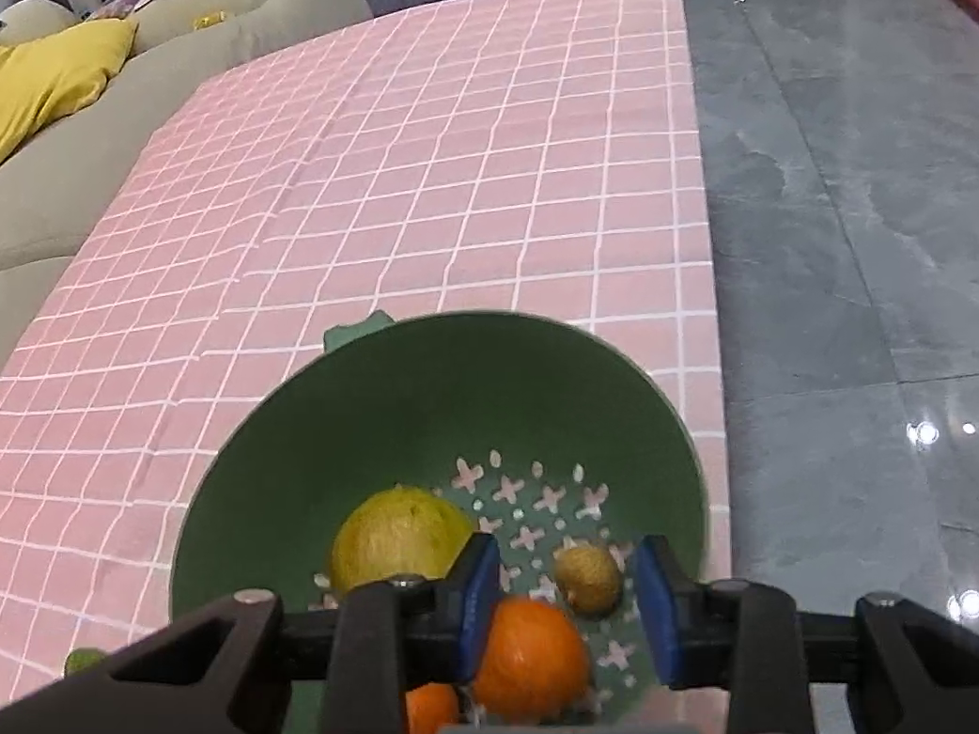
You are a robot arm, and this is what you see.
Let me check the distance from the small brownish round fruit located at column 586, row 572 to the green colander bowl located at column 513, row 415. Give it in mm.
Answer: about 79 millimetres
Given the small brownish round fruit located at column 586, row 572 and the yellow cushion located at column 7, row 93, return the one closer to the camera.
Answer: the small brownish round fruit
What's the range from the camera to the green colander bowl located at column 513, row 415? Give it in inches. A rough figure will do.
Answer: about 12 inches
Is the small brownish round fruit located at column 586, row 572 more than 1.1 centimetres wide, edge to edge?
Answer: yes
